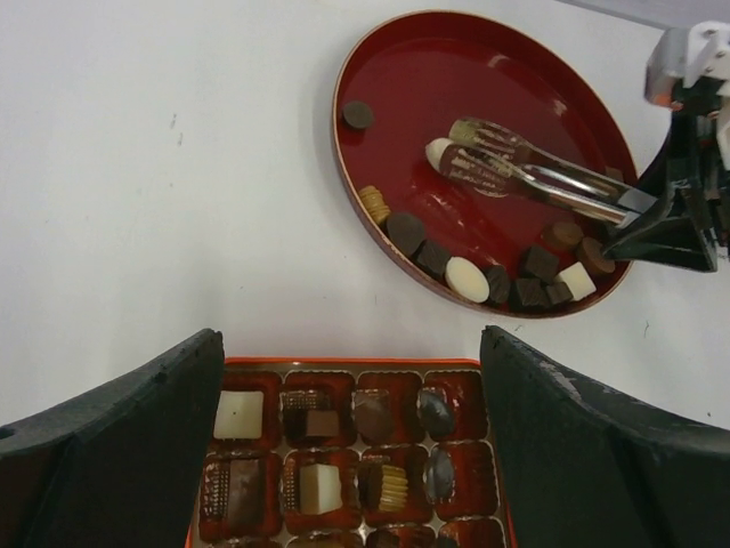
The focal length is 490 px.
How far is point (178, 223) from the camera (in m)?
0.336
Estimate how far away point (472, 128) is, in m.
0.388
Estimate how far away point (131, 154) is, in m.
0.343
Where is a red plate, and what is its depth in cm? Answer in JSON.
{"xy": [440, 67], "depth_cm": 45.9}
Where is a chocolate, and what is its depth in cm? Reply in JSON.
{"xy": [538, 262], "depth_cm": 39.8}
